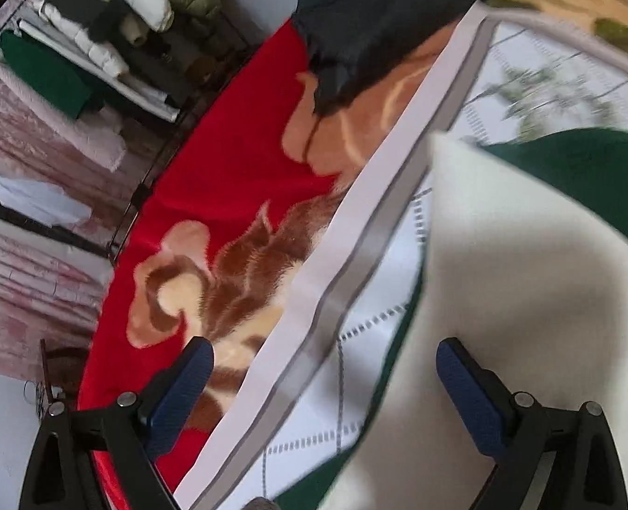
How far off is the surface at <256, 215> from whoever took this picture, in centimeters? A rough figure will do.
Roughly 23 centimeters.

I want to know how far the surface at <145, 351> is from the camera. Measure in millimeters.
The camera is 246 millimeters from the surface at <145, 351>.

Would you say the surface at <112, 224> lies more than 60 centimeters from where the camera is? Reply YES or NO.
YES

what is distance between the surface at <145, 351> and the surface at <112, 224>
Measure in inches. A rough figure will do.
Around 53 inches, point to point.

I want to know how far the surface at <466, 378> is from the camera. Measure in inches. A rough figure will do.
3 inches, roughly.

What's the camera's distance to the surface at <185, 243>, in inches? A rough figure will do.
Maybe 10 inches.

